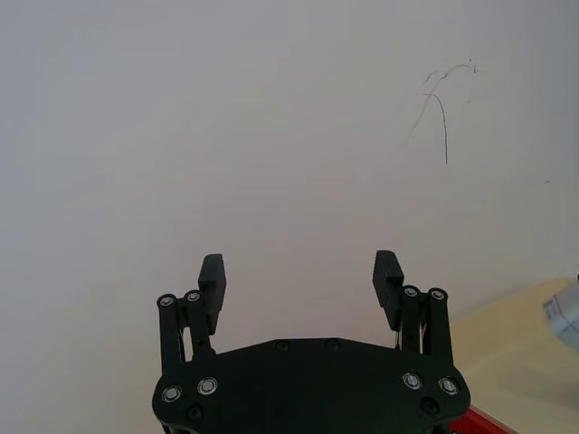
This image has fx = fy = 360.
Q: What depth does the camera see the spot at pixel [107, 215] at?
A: 37.0cm.
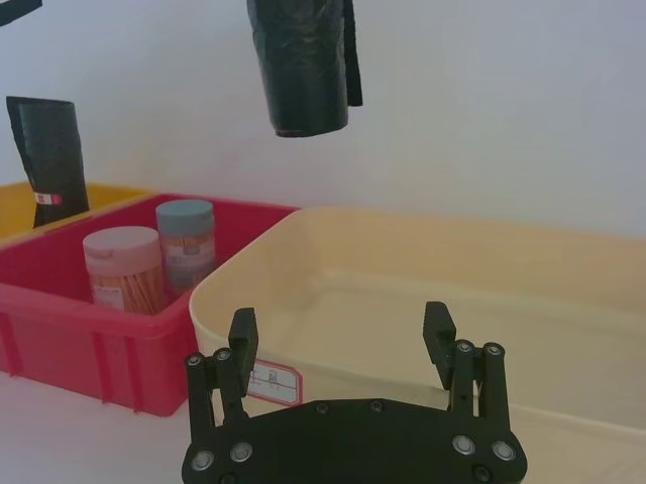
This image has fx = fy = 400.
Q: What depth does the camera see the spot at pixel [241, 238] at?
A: 43.4cm.
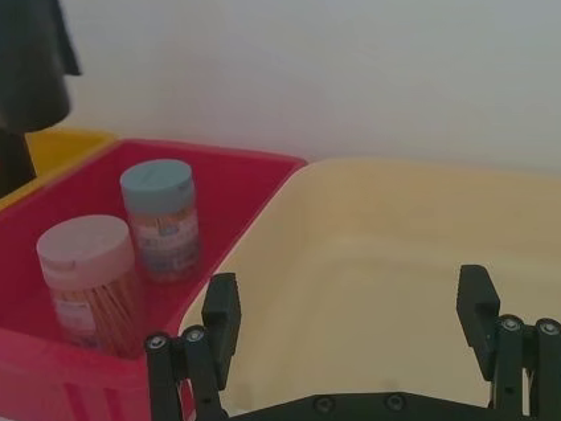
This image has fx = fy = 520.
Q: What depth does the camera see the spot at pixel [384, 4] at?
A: 37.5cm.
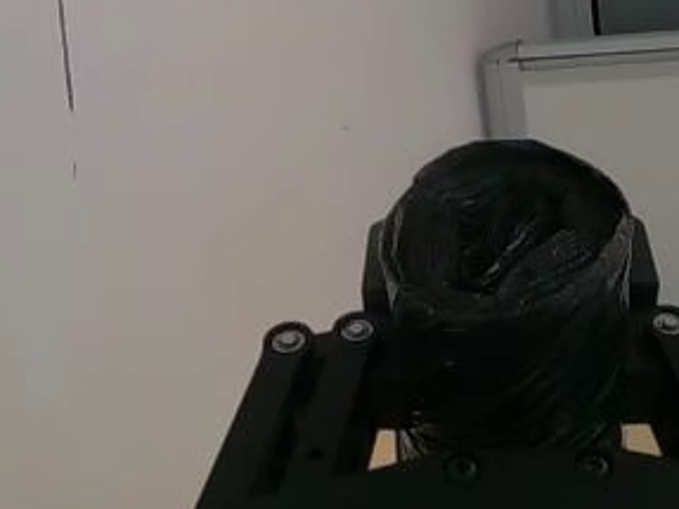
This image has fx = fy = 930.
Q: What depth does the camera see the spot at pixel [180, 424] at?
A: 46.8cm.
